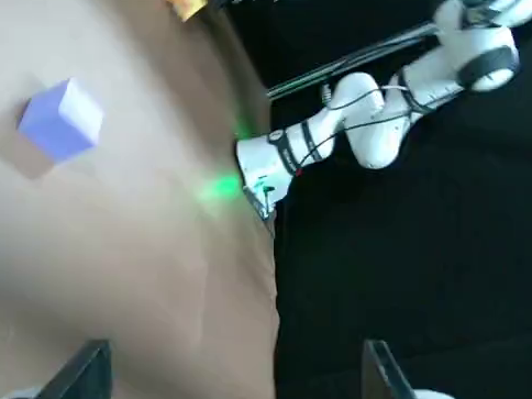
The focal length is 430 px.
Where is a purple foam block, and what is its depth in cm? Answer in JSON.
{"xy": [61, 121], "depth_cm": 45.6}
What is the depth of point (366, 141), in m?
1.04
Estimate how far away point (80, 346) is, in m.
0.46
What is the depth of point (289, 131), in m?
1.10
